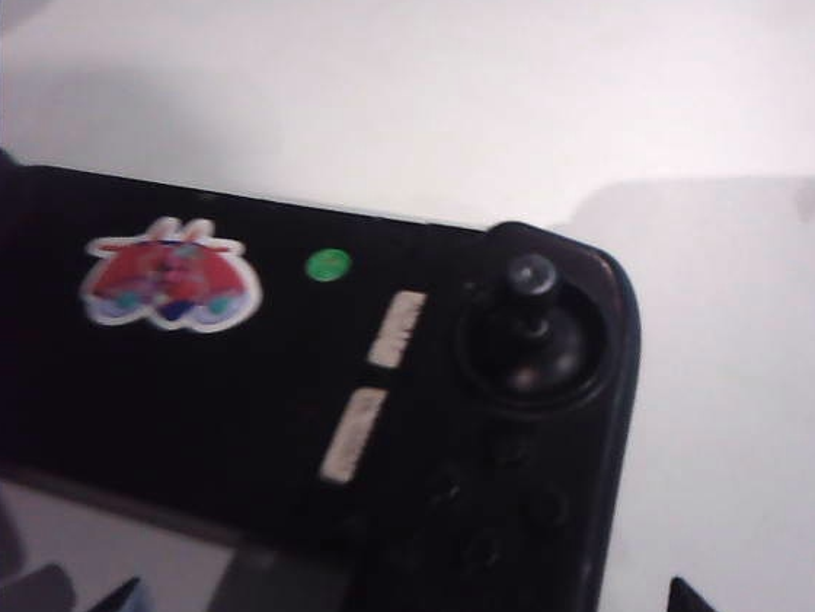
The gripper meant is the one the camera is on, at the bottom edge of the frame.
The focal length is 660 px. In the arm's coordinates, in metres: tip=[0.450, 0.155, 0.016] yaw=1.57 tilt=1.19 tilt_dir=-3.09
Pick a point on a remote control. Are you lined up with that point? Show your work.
Remote control: pixel (396, 395)
Going straight down, the gripper lands at: (417, 600)
Offset right in the image: about -0.007 m
Offset up in the image: about 0.038 m
Image right, in the arm's axes = (cos(yaw), sin(yaw)) = (cos(1.57), sin(1.57)) = (0.001, 1.000)
Image up, in the arm's axes = (-sin(yaw), cos(yaw)) = (-1.000, 0.001)
Move = offset right * image right + offset up * image up = -0.007 * (0.001, 1.000) + 0.038 * (-1.000, 0.001) = (-0.038, -0.007) m
New position = tip + move = (0.450, 0.155) + (-0.038, -0.007) = (0.412, 0.148) m
Distance to move = sqrt((-0.038)^2 + (-0.007)^2) = 0.039 m
Lined up (within 0.02 m)? 0.039 >= 0.02, so no
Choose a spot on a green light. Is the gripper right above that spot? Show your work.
Green light: pixel (329, 264)
Going straight down, the gripper lands at: (417, 600)
Offset right in the image: about -0.026 m
Offset up in the image: about 0.074 m
Image right, in the arm's axes = (cos(yaw), sin(yaw)) = (cos(1.57), sin(1.57)) = (0.001, 1.000)
Image up, in the arm's axes = (-sin(yaw), cos(yaw)) = (-1.000, 0.001)
Move = offset right * image right + offset up * image up = -0.026 * (0.001, 1.000) + 0.074 * (-1.000, 0.001) = (-0.074, -0.026) m
New position = tip + move = (0.450, 0.155) + (-0.074, -0.026) = (0.376, 0.129) m
Distance to move = sqrt((-0.074)^2 + (-0.026)^2) = 0.078 m
Lined up (within 0.02 m)? 0.078 >= 0.02, so no
